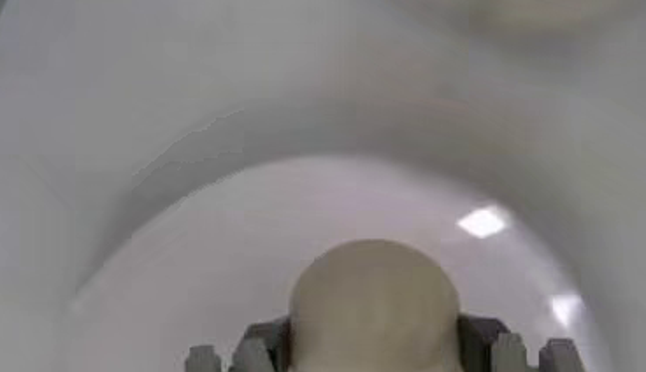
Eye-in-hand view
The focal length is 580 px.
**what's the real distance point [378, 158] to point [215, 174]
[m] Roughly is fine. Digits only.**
0.10

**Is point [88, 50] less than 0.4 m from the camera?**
Yep.

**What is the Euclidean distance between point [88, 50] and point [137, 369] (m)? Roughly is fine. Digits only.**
0.18

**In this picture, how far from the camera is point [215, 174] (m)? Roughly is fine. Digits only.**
0.34

